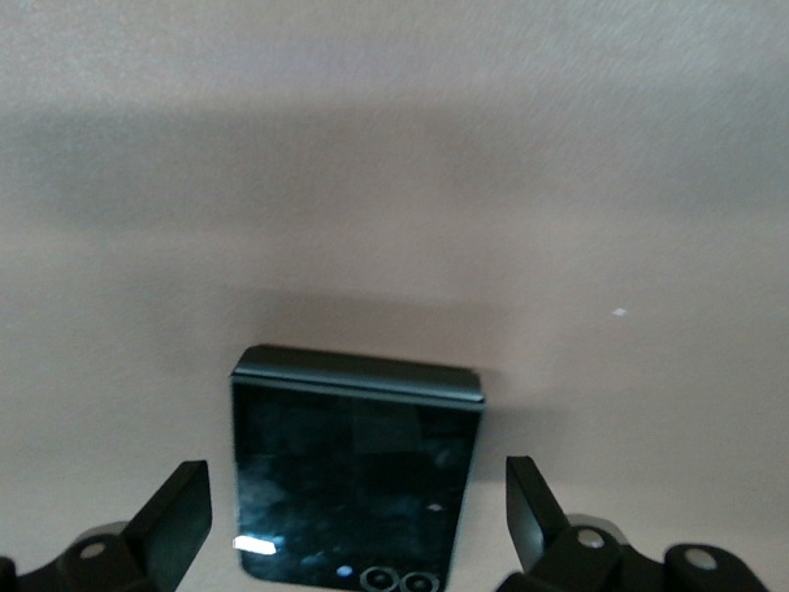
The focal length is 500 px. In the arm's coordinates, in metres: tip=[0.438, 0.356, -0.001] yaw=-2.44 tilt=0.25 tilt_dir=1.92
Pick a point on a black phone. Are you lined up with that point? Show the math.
Black phone: at (356, 419)
Where the gripper would land: (358, 467)
Offset right in the image ≈ 0.003 m
Offset up in the image ≈ 0.026 m
Image right, in the arm's axes = (cos(yaw), sin(yaw)) = (cos(-2.44), sin(-2.44)) = (-0.764, -0.645)
Image up, in the arm's axes = (-sin(yaw), cos(yaw)) = (0.645, -0.764)
Move = offset right · image right + offset up · image up = 0.003 · (-0.764, -0.645) + 0.026 · (0.645, -0.764) = (0.014, -0.022) m
New position = tip + move = (0.438, 0.356) + (0.014, -0.022) = (0.452, 0.334) m
Length of the move = √(0.014² + (-0.022)²) = 0.026 m
Lined up (within 0.02 m)? 0.026 ≥ 0.02, so no
